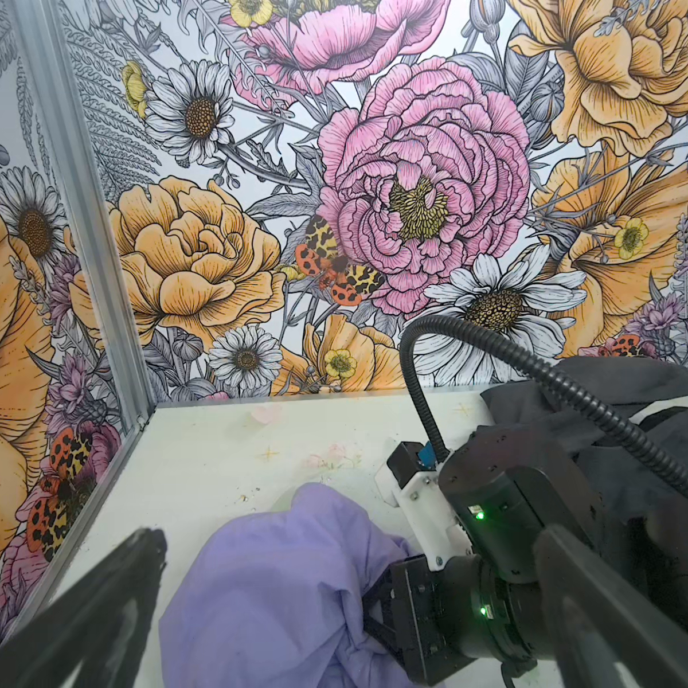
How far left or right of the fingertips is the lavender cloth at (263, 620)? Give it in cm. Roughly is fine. left by 7 centimetres
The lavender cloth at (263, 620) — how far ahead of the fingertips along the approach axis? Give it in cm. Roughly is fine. 12 centimetres
